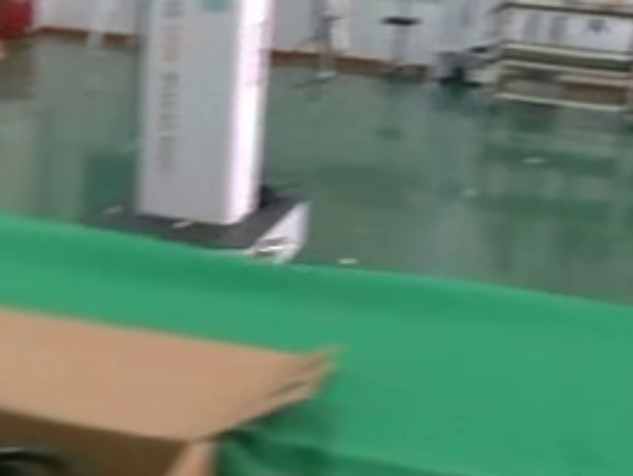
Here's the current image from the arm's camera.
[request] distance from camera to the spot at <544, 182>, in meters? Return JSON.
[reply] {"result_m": 4.45}
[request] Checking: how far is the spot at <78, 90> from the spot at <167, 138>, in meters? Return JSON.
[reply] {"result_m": 3.49}
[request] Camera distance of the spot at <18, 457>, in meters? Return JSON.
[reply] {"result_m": 0.40}
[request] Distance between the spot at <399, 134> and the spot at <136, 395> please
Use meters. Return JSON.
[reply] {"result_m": 4.71}
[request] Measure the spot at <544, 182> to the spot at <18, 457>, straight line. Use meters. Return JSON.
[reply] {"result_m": 4.24}
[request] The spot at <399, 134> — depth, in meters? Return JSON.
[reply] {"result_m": 5.14}
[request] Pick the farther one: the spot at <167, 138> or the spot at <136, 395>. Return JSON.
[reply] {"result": "spot at <167, 138>"}
